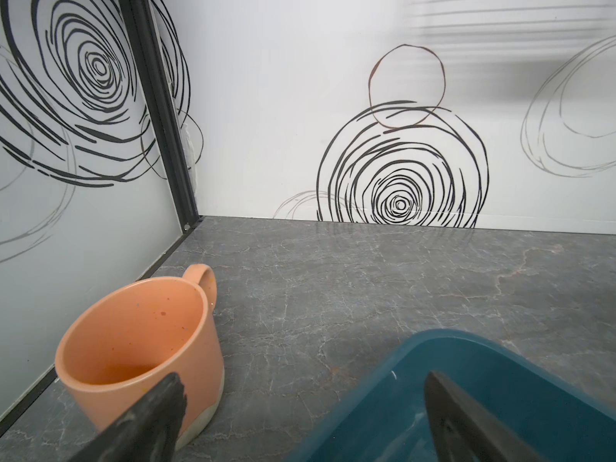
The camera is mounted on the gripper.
Under 10 inches from the camera, the spot at pixel <395, 419>?
A. No B. Yes
-> B
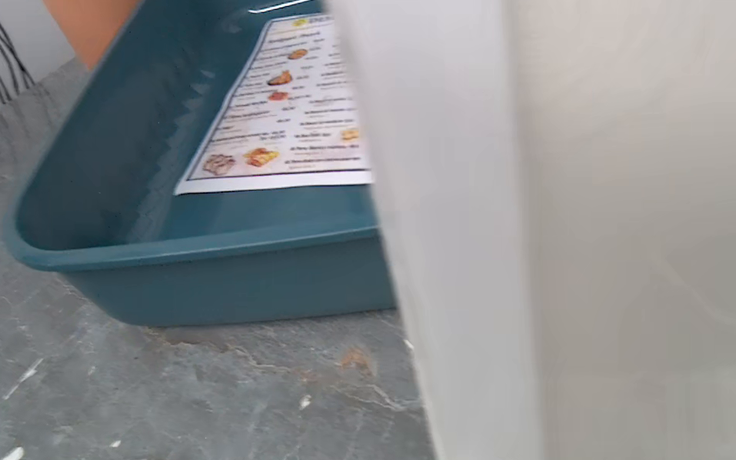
Under 20 inches from the camera, the spot at pixel <8, 405>?
A. No B. Yes
-> B
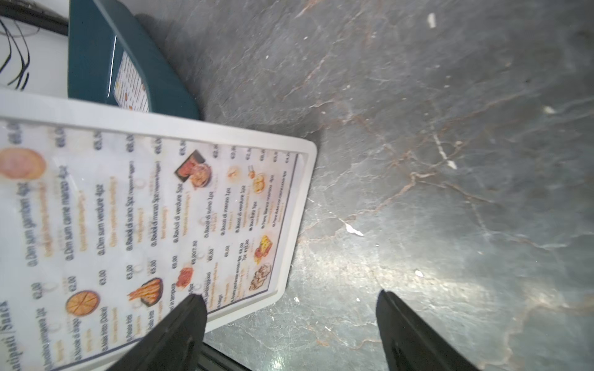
Under 9 inches from the camera, the spot at pixel <418, 67>?
A. Yes B. No
-> A
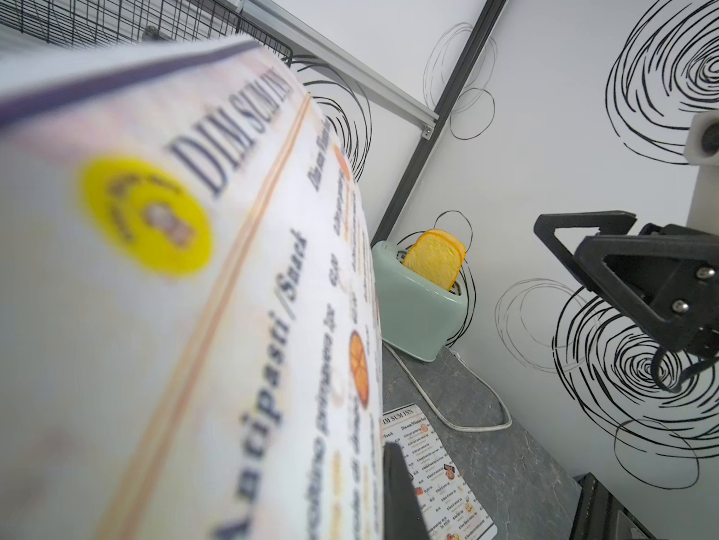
Under 11 inches from the camera, the spot at pixel <373, 98>?
A. Yes B. No
-> B
